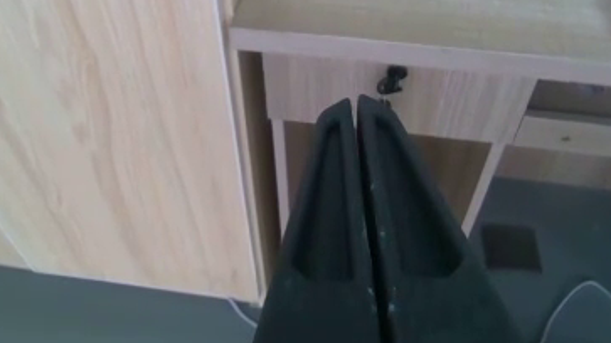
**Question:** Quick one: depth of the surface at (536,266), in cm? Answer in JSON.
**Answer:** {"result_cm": 119.1}

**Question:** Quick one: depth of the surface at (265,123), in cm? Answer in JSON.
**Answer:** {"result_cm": 76.8}

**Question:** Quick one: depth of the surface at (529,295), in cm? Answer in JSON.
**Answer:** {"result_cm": 115.4}

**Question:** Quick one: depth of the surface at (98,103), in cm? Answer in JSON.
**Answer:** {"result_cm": 68.6}

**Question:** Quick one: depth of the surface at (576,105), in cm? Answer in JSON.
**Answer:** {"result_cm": 65.0}

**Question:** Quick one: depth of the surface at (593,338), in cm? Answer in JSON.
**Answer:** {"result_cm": 110.3}

